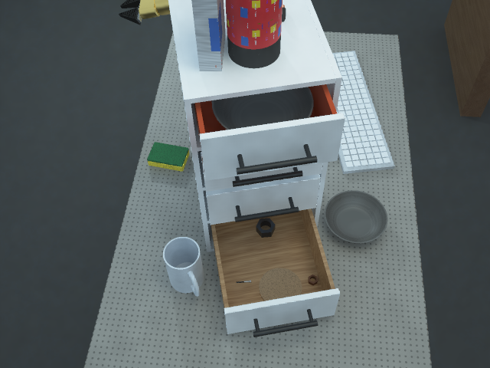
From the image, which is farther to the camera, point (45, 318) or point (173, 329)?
point (45, 318)

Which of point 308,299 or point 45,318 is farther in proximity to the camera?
point 45,318

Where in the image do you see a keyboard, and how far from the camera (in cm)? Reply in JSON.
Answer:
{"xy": [359, 121], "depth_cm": 146.8}

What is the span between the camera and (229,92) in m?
0.878

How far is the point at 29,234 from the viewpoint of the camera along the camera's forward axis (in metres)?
2.239

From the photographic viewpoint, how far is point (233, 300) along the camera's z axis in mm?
1182

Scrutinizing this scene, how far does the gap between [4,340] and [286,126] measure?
5.237ft

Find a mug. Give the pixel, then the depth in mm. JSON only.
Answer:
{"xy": [183, 257], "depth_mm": 1229}

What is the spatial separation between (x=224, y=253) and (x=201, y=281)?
8.4cm

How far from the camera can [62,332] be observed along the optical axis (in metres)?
1.996

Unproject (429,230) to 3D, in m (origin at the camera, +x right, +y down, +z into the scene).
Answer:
(0.739, 0.185, 2.216)

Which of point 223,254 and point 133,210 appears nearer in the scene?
point 223,254

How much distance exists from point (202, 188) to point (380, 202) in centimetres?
46.1

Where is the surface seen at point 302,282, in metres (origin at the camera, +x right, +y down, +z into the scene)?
(0.124, 0.213, 1.203)

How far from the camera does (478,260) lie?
213.4 cm

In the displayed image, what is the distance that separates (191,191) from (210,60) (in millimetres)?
532

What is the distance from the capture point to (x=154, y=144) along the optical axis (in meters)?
1.424

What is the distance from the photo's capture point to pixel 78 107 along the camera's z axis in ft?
8.695

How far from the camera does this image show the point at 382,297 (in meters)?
1.193
